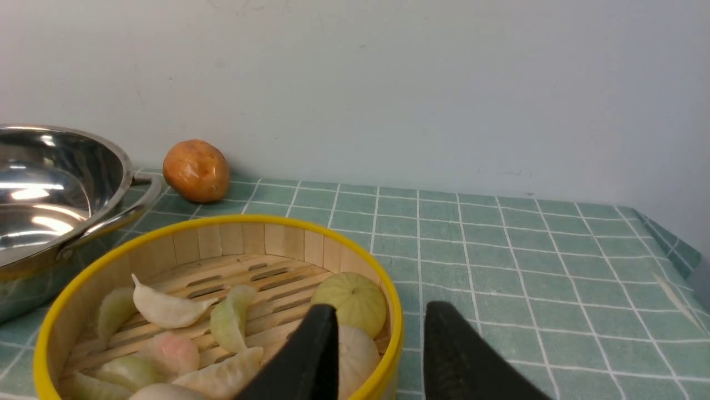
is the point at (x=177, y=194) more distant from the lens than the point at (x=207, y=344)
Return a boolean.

True

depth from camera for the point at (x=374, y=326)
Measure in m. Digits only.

0.341

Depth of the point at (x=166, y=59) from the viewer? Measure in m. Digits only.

0.546

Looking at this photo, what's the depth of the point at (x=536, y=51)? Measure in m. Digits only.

0.514

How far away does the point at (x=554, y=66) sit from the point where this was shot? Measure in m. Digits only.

0.520

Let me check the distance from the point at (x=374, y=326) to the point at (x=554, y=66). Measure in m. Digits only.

0.345

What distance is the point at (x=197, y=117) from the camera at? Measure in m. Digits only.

0.578

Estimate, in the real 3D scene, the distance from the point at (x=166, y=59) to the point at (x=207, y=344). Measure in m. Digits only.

0.335

